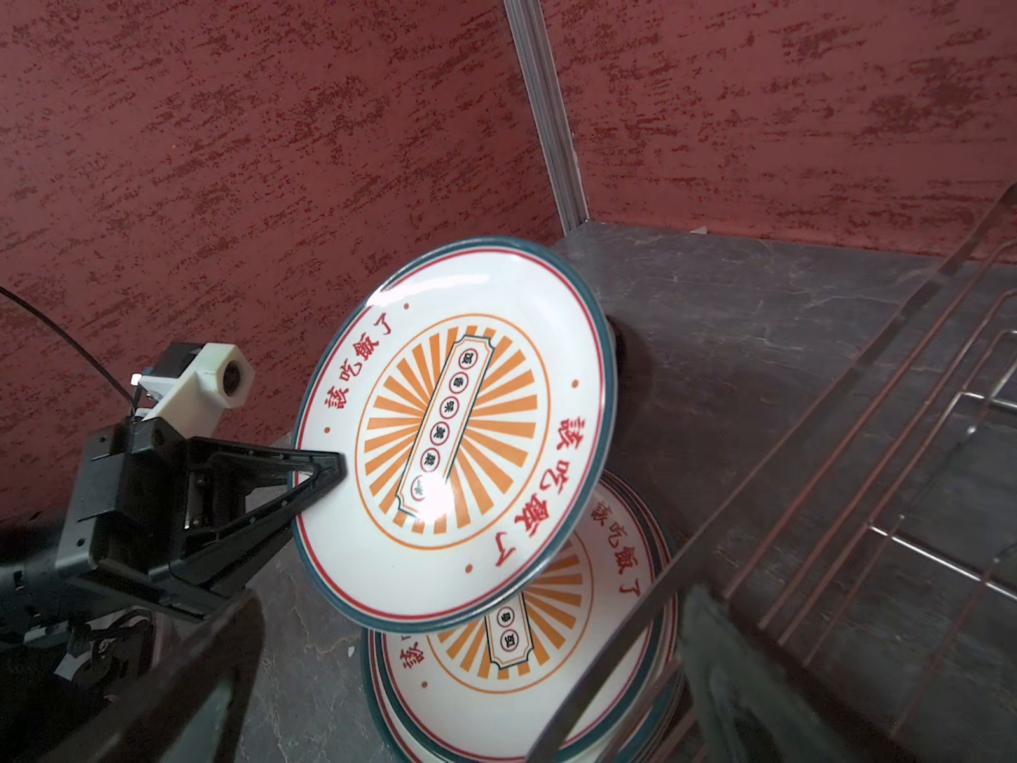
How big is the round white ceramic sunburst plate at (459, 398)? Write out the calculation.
True span ≈ 17.5 cm
Opposite edges: (355, 620), (548, 251)
Apparent span = sqrt((548 - 355)^2 + (620 - 251)^2) = 416 px
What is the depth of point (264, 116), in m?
0.507
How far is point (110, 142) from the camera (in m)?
0.450
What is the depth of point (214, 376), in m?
0.260
